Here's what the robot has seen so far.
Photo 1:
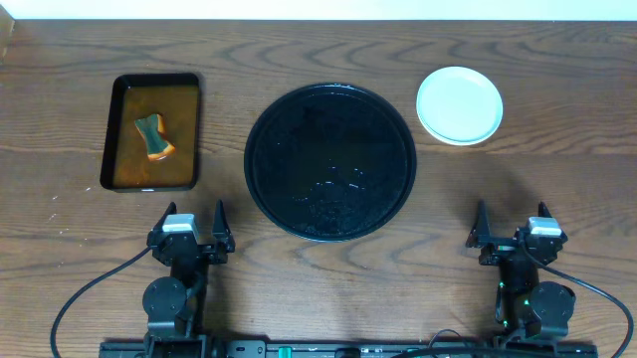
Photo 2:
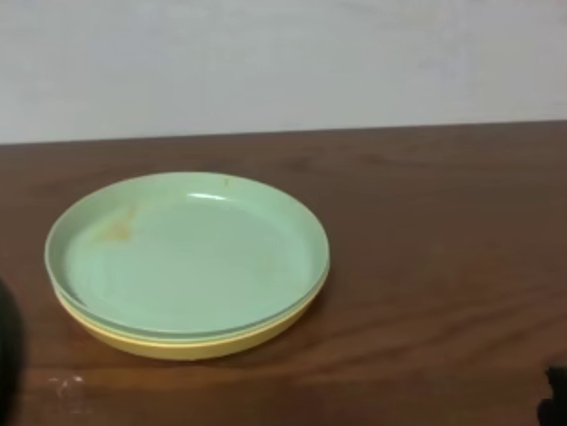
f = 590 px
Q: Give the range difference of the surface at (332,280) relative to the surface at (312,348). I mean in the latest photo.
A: 59 millimeters.
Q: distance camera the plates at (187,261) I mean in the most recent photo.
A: 402 millimeters.
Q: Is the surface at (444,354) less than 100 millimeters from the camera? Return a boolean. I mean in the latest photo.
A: False
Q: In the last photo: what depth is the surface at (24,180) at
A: 519 millimeters.
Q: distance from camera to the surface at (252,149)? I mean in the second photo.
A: 585 millimeters.
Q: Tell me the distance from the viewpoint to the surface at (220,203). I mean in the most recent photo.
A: 457 millimeters.
